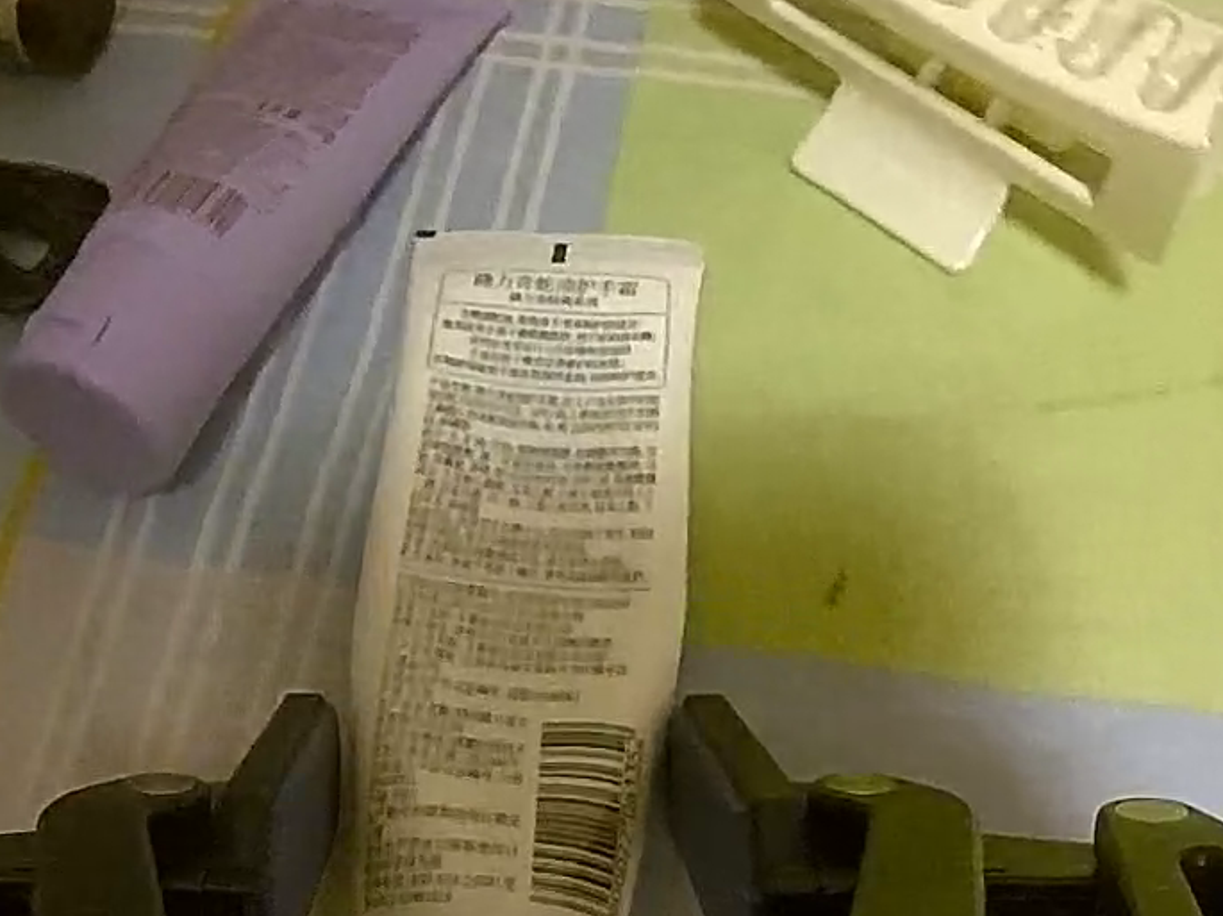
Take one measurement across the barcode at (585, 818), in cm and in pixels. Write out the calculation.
Actual size: about 2.0 cm
Edge pixels: (578, 911), (593, 724)
Apparent size = sqrt((593 - 578)^2 + (911 - 724)^2) = 188 px
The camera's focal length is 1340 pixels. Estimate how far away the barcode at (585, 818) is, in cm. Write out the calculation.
Depth = focal length * actual size / apparent size = 1340 * 2.0 / 188 = 14.3 cm
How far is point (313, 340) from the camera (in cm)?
20.4
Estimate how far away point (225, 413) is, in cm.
19.9
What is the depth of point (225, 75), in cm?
21.0
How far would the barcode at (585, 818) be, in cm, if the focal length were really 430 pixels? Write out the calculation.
Depth = focal length * actual size / apparent size = 430 * 2.0 / 188 = 4.6 cm
